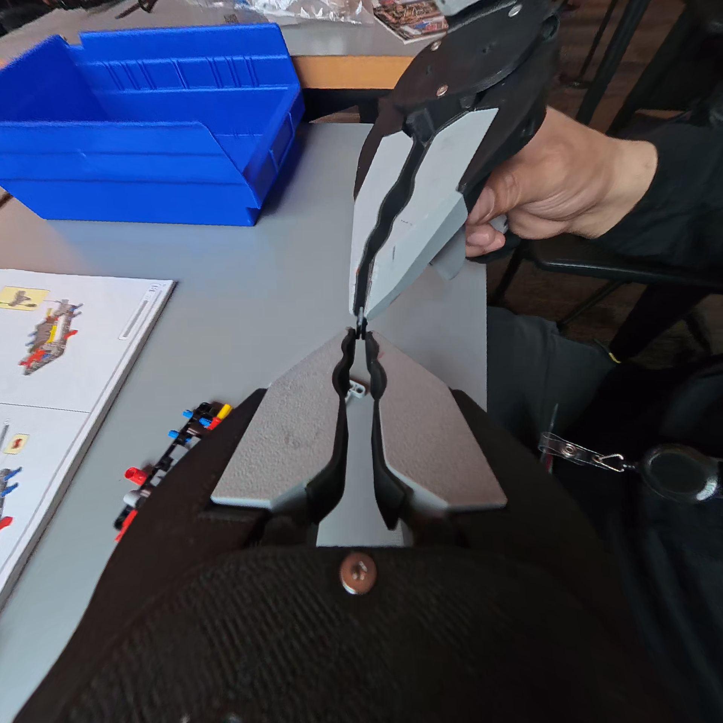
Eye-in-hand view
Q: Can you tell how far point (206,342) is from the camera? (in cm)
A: Approximately 25.7 centimeters
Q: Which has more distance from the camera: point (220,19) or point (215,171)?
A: Point (220,19)
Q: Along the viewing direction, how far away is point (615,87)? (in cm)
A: Approximately 173.1 centimeters
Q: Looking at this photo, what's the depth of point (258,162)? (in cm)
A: Approximately 29.1 centimeters
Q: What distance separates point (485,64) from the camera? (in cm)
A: Approximately 13.4 centimeters
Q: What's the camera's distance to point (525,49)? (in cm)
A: Approximately 12.5 centimeters
